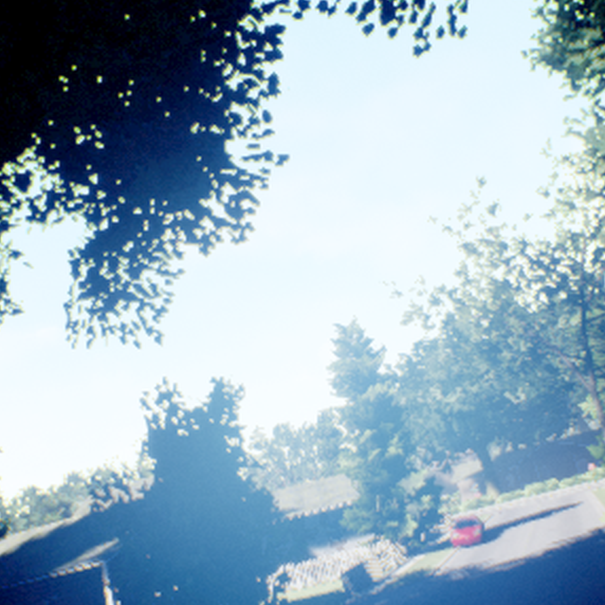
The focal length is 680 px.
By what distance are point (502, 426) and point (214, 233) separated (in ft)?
216

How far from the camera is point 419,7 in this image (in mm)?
17074

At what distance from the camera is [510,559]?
29.8 metres

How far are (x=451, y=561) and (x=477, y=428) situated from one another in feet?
144

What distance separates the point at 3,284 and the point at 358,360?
24483mm

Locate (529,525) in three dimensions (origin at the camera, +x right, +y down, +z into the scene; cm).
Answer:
(1493, 1469, 4280)

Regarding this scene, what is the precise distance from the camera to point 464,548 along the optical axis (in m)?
39.2

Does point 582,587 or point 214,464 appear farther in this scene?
point 582,587

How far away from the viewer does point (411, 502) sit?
43765 mm

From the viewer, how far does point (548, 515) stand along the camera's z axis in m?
46.8

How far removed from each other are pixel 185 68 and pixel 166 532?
38.9ft

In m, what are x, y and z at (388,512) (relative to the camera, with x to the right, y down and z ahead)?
(5.61, 13.74, 42.72)

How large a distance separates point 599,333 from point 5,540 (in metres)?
41.7

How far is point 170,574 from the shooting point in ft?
43.9

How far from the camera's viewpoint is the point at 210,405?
16015 millimetres

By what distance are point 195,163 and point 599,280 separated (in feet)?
75.3

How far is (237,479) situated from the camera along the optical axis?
15745 millimetres

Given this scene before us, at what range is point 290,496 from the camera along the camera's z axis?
51.5 meters

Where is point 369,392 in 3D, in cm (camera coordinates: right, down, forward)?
(450, 612, 4457)
